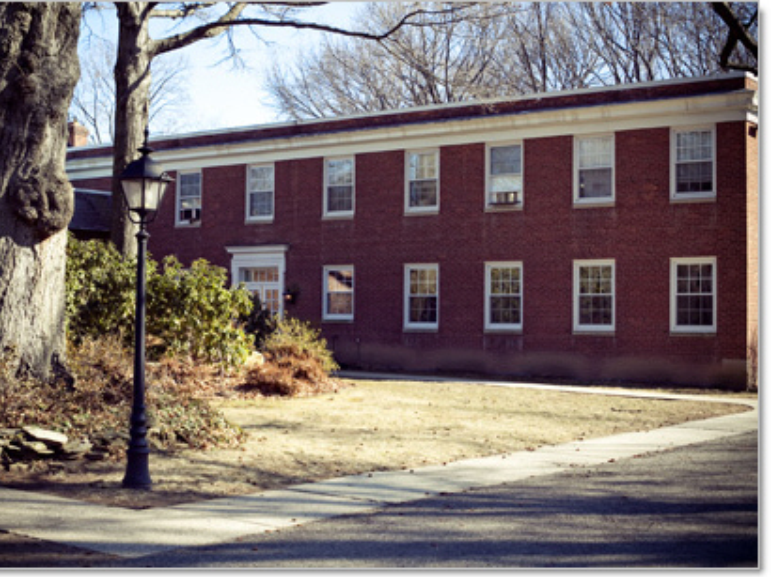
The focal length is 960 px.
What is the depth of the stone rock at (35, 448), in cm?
999.2
